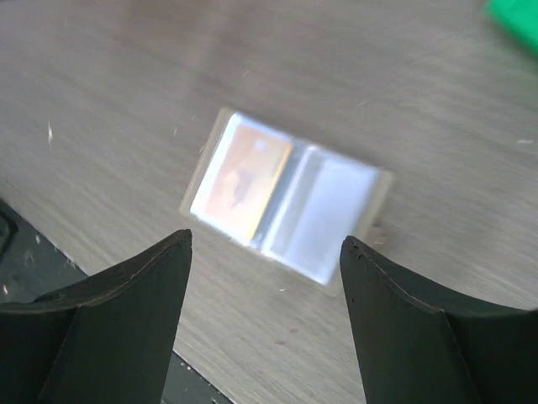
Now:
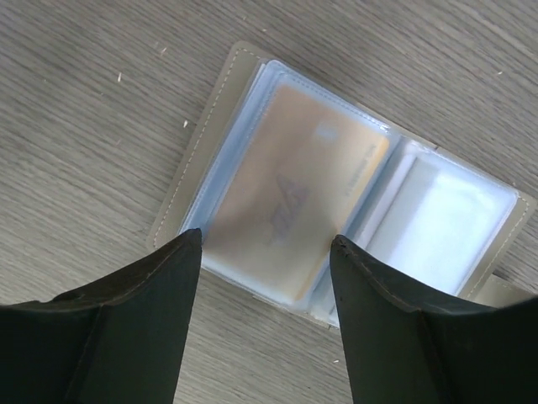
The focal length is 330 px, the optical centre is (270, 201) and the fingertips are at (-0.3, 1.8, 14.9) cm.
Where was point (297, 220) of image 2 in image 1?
[247, 193]
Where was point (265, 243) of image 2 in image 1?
[231, 207]
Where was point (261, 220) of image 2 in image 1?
[229, 195]
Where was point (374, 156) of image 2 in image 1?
[286, 155]
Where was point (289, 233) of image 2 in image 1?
[243, 200]
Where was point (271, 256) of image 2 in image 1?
[234, 213]
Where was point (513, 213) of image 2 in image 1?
[379, 182]
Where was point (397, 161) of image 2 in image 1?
[300, 156]
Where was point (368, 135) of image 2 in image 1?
[281, 143]
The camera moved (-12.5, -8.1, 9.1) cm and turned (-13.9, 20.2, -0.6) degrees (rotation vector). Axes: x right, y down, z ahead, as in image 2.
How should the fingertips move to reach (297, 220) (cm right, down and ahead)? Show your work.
In image 1: (247, 193)
Lens distortion: small
Corrected for the turn = (247, 193) rotated by (13.9, -20.2, 0.6) degrees = (118, 104)
Disparity in x = 118 - 297 = -179 px
Pixels from centre = 118 - 270 = -152 px
Depth = (focal length * move right - pixels from centre * move ahead) / disparity = (330 * (-12.5) - (-152) * 9.1) / (-179) = (-4125 - (-1383.2)) / (-179) = -2741.8 / (-179) = 15.3 cm
Right of the camera = (x - centre x) * depth / focal length = (297 - 270) * 15.3 / 330 = 1.3 cm
Down from the camera = (y - centre y) * depth / focal length = (220 - 201) * 15.3 / 330 = 0.9 cm
Offset = (right, down, depth) - fingertips = (1.3, 0.9, 15.3) - (-0.3, 1.8, 14.9) = (1.6, -0.9, 0.4) cm
Between the fingers? maybe
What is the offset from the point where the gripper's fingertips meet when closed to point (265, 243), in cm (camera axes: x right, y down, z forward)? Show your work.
In image 1: (231, 207)
Lens distortion: small
Corrected for the turn = (231, 207) rotated by (13.9, -20.2, 0.6) degrees = (99, 120)
Disparity in x = 99 - 265 = -166 px
Pixels from centre = 99 - 270 = -171 px
Depth = (focal length * move right - pixels from centre * move ahead) / disparity = (330 * (-12.5) - (-171) * 9.1) / (-166) = (-4125 - (-1556.1)) / (-166) = -2568.9 / (-166) = 15.5 cm
Right of the camera = (x - centre x) * depth / focal length = (265 - 270) * 15.5 / 330 = -0.2 cm
Down from the camera = (y - centre y) * depth / focal length = (243 - 201) * 15.5 / 330 = 2.0 cm
Offset = (right, down, depth) - fingertips = (-0.2, 2.0, 15.5) - (-0.3, 1.8, 14.9) = (0.1, 0.2, 0.6) cm
Between the fingers? yes
